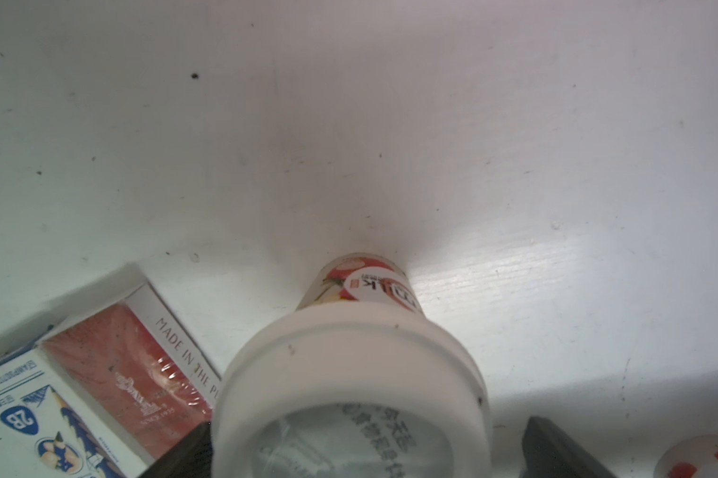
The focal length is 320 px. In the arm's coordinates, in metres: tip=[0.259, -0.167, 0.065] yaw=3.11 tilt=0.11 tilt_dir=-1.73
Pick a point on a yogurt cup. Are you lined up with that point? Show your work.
Yogurt cup: at (351, 350)
Spot straight below the gripper: (374, 326)
Offset right in the image ≈ -0.005 m
Offset up in the image ≈ 0.042 m (measured in the arm's xy plane; from this camera angle, the point appears below the landing spot)
Image right, in the arm's axes = (cos(yaw), sin(yaw)) = (cos(3.11), sin(3.11)) = (-1.000, 0.032)
Image up, in the arm's axes = (-sin(yaw), cos(yaw)) = (-0.032, -1.000)
Move = offset right · image right + offset up · image up = -0.005 · (-1.000, 0.032) + 0.042 · (-0.032, -1.000) = (0.004, -0.042) m
Target = tip + move = (0.259, -0.167) + (0.004, -0.042) = (0.263, -0.209) m
Length of the move = √(0.004² + (-0.042)²) = 0.042 m
Lined up (within 0.02 m)? 0.042 ≥ 0.02, so no
